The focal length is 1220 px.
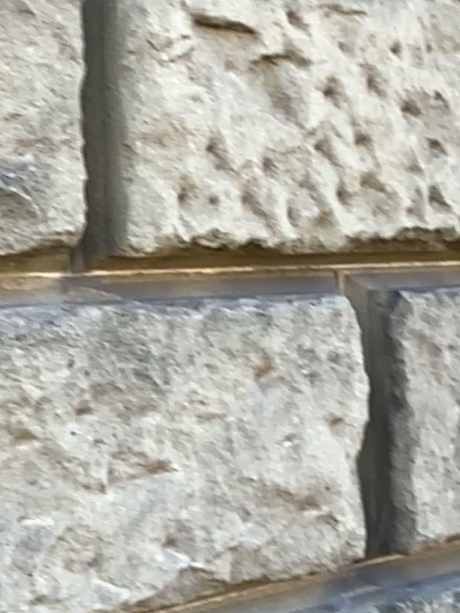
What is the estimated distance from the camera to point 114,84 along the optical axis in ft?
5.49

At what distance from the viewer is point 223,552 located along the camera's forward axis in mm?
1813

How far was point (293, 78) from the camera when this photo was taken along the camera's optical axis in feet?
6.20

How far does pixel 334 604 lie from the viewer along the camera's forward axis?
1.97 metres

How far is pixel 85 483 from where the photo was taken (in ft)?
5.41

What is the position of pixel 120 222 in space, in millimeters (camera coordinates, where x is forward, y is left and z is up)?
(1709, 155, 117)

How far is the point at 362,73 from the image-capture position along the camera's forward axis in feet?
6.52

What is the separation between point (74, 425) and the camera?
5.34 ft

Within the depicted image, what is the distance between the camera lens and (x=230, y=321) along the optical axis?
1.79 m

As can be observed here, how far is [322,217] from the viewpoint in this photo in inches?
76.5
